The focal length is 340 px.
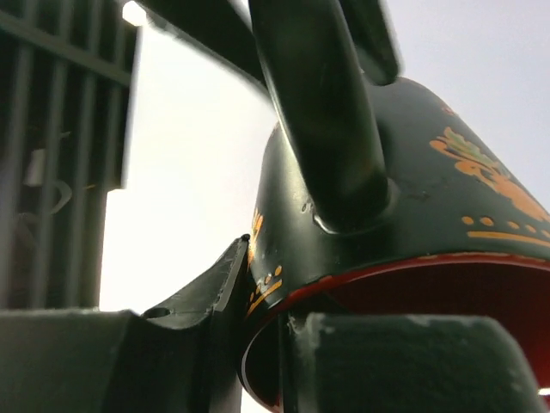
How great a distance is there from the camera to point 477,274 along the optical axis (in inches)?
5.24

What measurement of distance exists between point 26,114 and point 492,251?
215.0 cm

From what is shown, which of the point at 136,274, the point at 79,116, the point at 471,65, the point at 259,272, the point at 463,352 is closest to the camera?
the point at 463,352

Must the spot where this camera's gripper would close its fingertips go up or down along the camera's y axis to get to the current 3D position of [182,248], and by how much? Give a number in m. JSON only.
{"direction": "down", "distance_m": 0.067}

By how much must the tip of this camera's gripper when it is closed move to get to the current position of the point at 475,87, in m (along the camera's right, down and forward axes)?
(0.344, -0.223, 0.410)

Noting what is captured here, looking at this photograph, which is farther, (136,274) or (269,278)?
(136,274)

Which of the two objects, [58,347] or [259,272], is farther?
[259,272]

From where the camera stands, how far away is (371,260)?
0.225ft

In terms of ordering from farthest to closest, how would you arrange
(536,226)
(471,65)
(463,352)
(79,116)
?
(79,116) → (471,65) → (536,226) → (463,352)

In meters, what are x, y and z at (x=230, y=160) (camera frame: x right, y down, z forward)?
(-0.091, -0.107, 0.726)

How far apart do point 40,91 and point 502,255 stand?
2.169m

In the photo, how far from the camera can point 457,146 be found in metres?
0.096

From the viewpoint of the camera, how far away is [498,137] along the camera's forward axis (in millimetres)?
536

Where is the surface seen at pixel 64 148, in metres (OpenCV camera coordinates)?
(-1.083, -0.322, 1.739)

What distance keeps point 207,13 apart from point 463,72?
61.6cm

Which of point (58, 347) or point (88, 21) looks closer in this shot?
point (58, 347)

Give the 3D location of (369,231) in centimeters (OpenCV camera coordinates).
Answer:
(2.1, 0.5, 7.4)

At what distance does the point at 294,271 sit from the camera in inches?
3.08

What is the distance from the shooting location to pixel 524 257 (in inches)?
2.48

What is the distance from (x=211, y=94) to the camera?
76.5 centimetres

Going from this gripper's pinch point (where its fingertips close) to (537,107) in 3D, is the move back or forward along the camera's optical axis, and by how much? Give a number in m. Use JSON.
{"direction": "forward", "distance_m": 0.370}

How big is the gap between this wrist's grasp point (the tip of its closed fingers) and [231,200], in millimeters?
569

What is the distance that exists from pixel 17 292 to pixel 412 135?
7.000 ft

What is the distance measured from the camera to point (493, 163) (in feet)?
0.306

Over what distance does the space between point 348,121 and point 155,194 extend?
0.793 m

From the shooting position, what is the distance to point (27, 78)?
1.677m

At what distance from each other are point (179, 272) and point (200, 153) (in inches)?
10.58
